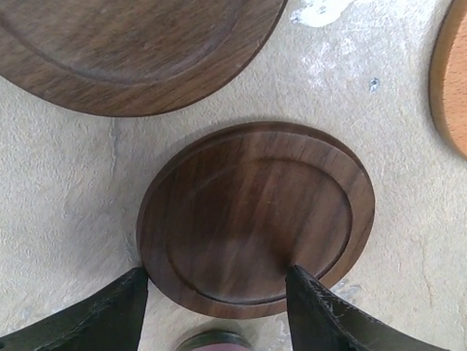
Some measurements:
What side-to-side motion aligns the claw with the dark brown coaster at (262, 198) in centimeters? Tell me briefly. Maybe 1.7 centimetres to the right.
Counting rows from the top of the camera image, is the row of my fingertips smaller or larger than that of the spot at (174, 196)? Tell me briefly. The row number is larger for the fingertips.
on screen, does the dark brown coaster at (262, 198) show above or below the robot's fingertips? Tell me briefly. In the photo, the dark brown coaster at (262, 198) is above the robot's fingertips.
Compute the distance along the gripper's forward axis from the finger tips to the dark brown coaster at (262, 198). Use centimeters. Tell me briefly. 0.9 centimetres more.
